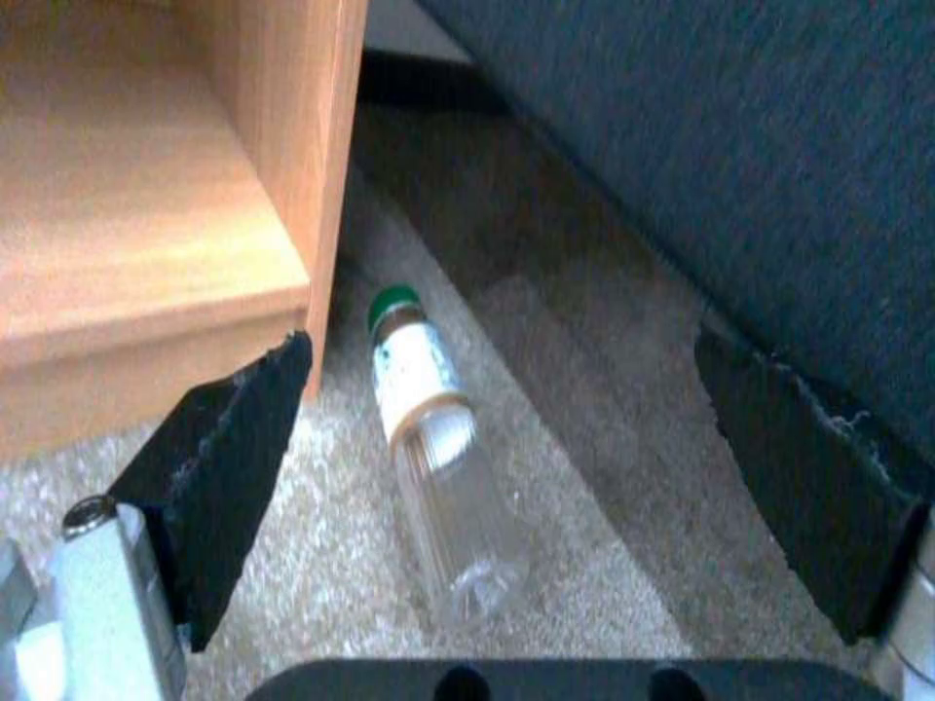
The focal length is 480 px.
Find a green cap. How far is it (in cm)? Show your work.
Location: (394, 295)
Edges: (368, 316), (413, 289)
Span in the image = sqrt((413 - 368)^2 + (316 - 289)^2) = 52 px
True span ≈ 3.3 cm
Depth = focal length * true span / span in the image = 480 * 3.3 / 52 = 30.5 cm
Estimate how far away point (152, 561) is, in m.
0.07
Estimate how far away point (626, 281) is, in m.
0.52
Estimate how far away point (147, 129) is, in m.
0.32
